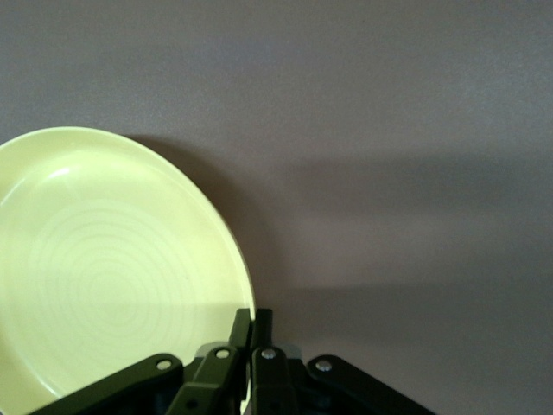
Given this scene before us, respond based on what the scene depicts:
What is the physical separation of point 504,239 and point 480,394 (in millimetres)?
92

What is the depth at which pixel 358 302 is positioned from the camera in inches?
7.28

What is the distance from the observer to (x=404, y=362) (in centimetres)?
18.9

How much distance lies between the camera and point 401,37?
0.529 ft

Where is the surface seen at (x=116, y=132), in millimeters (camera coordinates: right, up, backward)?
(-87, 41, -178)

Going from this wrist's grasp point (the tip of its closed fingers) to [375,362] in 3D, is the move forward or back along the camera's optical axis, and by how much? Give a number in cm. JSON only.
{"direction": "forward", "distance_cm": 2.7}

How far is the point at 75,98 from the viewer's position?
17.7cm

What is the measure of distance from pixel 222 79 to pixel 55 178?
10.3cm

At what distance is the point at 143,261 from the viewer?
0.587 ft

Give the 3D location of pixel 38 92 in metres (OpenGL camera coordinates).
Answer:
(-0.129, 0.062, -0.177)

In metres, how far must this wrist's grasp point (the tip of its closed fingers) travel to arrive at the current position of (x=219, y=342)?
0.03

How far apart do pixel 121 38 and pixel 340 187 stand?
0.447 feet

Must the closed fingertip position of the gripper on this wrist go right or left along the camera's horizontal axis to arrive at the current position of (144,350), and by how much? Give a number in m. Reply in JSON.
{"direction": "left", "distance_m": 0.065}

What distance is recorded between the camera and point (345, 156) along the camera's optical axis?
17.2 cm

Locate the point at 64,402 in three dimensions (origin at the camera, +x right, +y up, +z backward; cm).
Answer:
(-5.9, -5.3, -9.1)

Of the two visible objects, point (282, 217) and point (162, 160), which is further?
point (282, 217)

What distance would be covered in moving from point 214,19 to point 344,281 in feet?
0.50

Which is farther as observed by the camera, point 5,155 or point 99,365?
point 99,365

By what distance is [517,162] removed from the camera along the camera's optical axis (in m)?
0.17

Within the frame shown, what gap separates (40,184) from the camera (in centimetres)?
17.8

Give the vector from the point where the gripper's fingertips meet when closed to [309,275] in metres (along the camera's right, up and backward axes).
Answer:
(0.028, 0.023, -0.020)

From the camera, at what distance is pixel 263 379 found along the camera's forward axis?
0.322ft

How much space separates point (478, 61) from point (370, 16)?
57mm

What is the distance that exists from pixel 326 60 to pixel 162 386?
0.15 m
